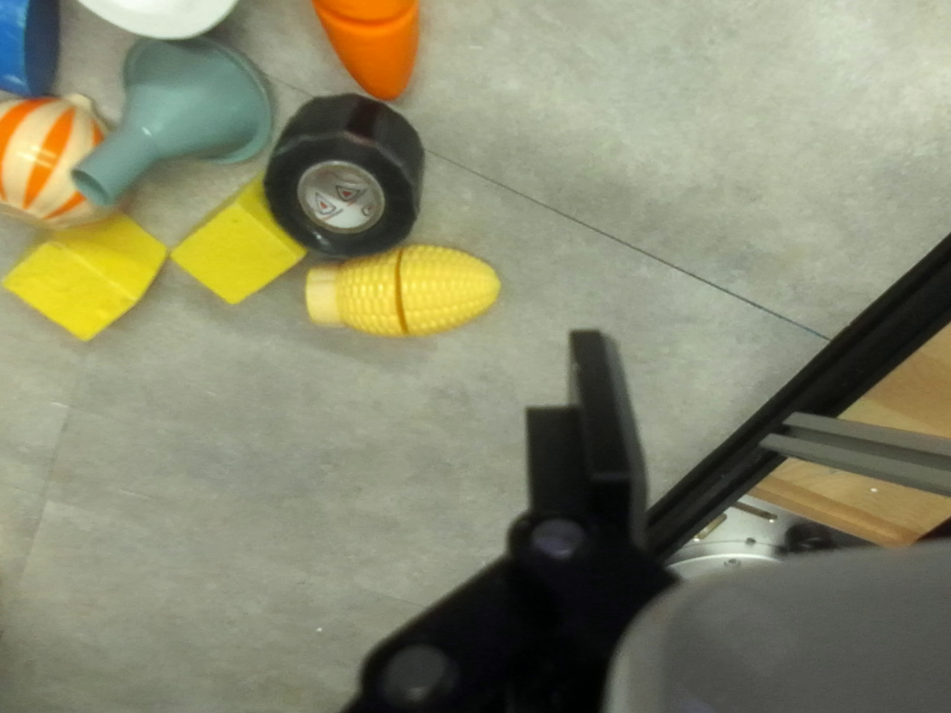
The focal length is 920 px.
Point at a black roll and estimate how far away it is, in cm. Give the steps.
Pixel: (348, 156)
Opposite edges: (324, 253), (369, 98)
Span in the image = √((369 - 324)² + (253 - 98)²) = 161 px
Actual span ≈ 6.2 cm
Distance from the camera = focal length · actual span / span in the image = 920 · 6.2 / 161 = 35.4 cm
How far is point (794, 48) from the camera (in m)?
0.326
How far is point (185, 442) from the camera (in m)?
0.490
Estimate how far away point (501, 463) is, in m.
0.493
